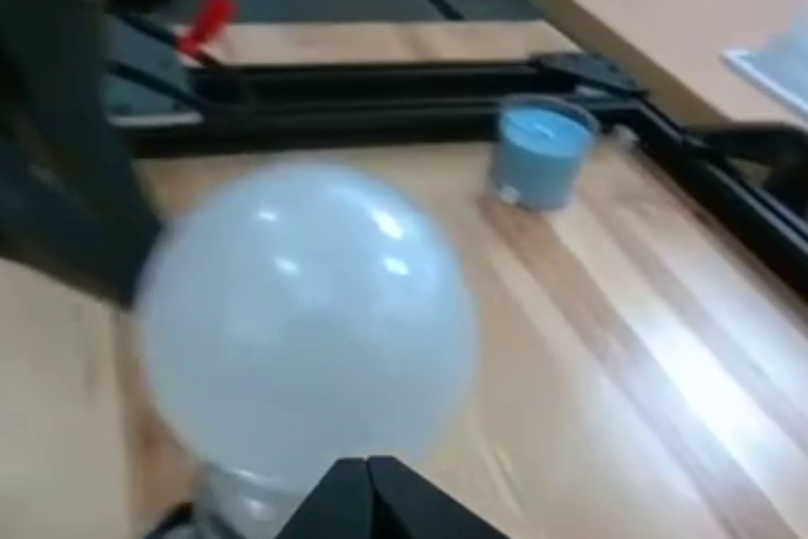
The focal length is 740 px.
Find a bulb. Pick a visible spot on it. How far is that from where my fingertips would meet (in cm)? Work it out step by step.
Where the fingertips would meet: pixel (386, 487), depth ≈ 10.9 cm
Bulb: pixel (306, 313), depth ≈ 12.5 cm
Forward = object depth - fingertip depth = 12.5 - 10.9 = 1.6 cm
Right of the fingertips ≈ -1.2 cm
Down from the fingertips ≈ -2.7 cm
Distance = sqrt(forward^2 + right^2 + down^2) = sqrt(1.6^2 + (-1.2)^2 + (-2.7)^2) = 3.4 cm
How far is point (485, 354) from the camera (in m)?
0.316
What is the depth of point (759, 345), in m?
0.337
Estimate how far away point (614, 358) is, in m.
0.322
